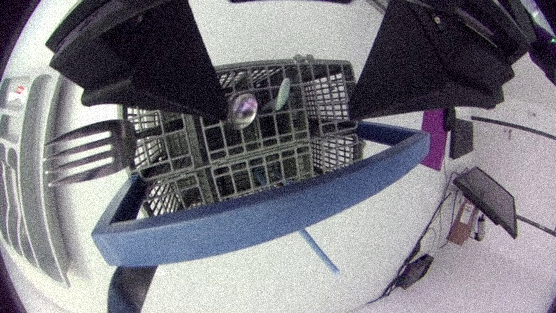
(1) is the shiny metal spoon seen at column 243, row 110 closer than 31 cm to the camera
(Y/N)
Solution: Y
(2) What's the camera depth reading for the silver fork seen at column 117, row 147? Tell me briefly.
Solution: Close to 6.8 cm.
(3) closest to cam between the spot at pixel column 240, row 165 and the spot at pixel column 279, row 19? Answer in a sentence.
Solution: The spot at pixel column 240, row 165 is closer.
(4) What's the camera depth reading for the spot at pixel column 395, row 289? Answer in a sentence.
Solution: That's 69.4 cm.
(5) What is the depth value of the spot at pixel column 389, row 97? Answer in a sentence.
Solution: It's about 6.1 cm away.
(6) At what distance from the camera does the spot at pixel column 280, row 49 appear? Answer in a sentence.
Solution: It's about 26.0 cm away.
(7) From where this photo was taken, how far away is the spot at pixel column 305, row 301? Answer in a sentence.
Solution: The depth is 41.9 cm.
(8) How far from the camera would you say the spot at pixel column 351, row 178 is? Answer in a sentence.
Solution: The depth is 7.3 cm.
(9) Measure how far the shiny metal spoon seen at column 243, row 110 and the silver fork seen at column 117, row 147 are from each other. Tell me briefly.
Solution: About 8.1 cm, straight-line.
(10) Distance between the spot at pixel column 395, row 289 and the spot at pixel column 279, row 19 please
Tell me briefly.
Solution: Roughly 107.0 cm.
